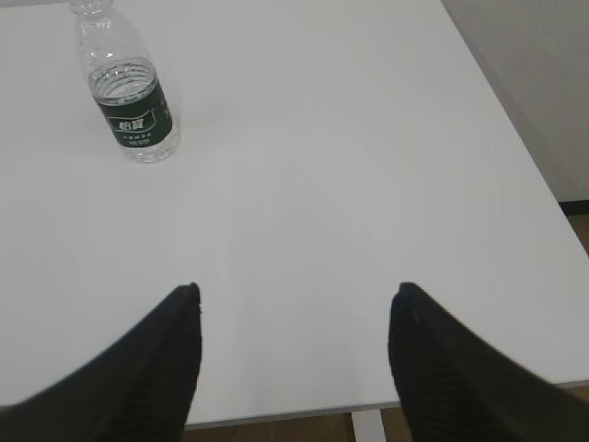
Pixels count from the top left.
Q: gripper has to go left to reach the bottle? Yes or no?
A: yes
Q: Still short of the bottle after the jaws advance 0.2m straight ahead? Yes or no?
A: yes
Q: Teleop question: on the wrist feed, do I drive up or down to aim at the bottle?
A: up
